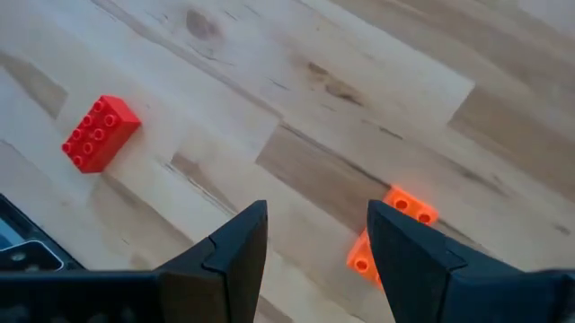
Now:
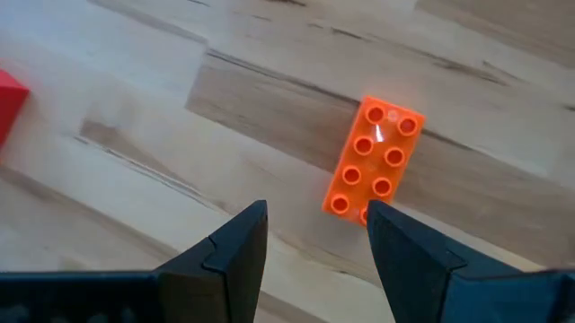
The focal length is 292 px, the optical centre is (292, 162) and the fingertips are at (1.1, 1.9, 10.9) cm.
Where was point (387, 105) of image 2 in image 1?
[411, 200]
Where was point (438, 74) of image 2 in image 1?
[456, 179]
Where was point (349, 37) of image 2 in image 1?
[391, 136]
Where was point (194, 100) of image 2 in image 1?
[263, 157]
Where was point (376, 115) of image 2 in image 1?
[402, 205]
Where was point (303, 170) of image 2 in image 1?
[336, 228]
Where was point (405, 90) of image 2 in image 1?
[428, 186]
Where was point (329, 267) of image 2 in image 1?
[344, 309]
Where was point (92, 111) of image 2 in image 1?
[183, 148]
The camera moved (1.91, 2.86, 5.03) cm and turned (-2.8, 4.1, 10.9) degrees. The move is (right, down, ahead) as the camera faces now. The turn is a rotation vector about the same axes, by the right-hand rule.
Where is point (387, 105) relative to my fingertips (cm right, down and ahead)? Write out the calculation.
In image 1: (411, 200)
Lens distortion: small
With the camera's turn undone = (411, 200) rotated by (2.8, -4.1, -10.9) degrees = (391, 164)
Shift in y = 164 - 105 = 59 px
Pixels from centre = 164 - 162 = 2 px
Depth = (focal length × move down - pixels from centre × move ahead) / shift = (292 × 2.86 - 2 × 5.03) / 59 = (835.12 - 10.06) / 59 = 825.06 / 59 = 14.0 cm
Right of the camera = (x - centre x) × depth / focal length = (387 - 292) × 14.0 / 292 = 4.6 cm
Down from the camera = (y - centre y) × depth / focal length = (105 - 162) × 14.0 / 292 = -2.7 cm
From the fingertips = (right, down, depth) - fingertips = (4.6, -2.7, 14.0) - (1.1, 1.9, 10.9) = (3.5, -4.6, 3.1) cm
Is that point where the fingertips would close? no
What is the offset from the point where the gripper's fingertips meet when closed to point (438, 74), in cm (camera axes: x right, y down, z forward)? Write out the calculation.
In image 1: (456, 179)
Lens distortion: small
With the camera's turn undone = (456, 179) rotated by (2.8, -4.1, -10.9) degrees = (429, 136)
Shift in y = 136 - 74 = 62 px
Pixels from centre = 136 - 162 = -26 px
Depth = (focal length × move down - pixels from centre × move ahead) / shift = (292 × 2.86 - (-26) × 5.03) / 62 = (835.12 - (-130.78)) / 62 = 965.9 / 62 = 15.6 cm
Right of the camera = (x - centre x) × depth / focal length = (438 - 292) × 15.6 / 292 = 7.8 cm
Down from the camera = (y - centre y) × depth / focal length = (74 - 162) × 15.6 / 292 = -4.7 cm
From the fingertips = (right, down, depth) - fingertips = (7.8, -4.7, 15.6) - (1.1, 1.9, 10.9) = (6.7, -6.6, 4.7) cm
Is that point where the fingertips would close? no
